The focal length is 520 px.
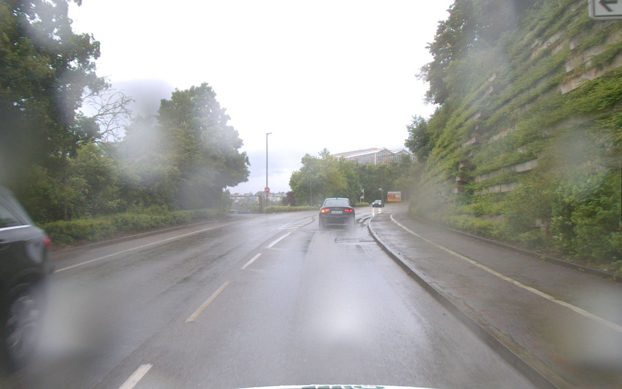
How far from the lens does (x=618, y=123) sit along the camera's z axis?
1028 centimetres

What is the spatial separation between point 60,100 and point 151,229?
359 inches

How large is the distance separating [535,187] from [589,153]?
7.62 feet

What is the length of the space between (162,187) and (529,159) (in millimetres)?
15524

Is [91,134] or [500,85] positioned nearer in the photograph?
[91,134]

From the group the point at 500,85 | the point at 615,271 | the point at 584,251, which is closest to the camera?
the point at 615,271

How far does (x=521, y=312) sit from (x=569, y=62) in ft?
35.1

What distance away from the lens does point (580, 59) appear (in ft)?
45.4

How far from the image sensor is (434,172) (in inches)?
1273

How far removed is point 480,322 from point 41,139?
9.67 metres

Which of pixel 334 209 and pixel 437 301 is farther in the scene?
pixel 334 209

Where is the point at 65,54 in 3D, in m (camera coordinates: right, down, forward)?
(-5.94, -3.09, 12.42)

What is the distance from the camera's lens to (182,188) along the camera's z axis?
2694 centimetres

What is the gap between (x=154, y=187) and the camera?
23003mm

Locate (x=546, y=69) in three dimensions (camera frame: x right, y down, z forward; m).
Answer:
(7.66, -3.88, 17.44)

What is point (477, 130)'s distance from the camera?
25022 mm

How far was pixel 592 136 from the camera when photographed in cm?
1097

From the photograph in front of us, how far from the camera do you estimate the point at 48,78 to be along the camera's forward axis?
34.1ft

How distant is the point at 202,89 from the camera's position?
122ft

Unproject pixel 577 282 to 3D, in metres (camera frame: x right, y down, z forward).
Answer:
(3.93, 1.30, 7.87)

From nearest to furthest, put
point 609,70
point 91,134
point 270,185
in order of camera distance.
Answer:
point 609,70
point 91,134
point 270,185

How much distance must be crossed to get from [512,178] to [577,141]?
6393 millimetres

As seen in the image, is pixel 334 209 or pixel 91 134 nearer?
pixel 91 134
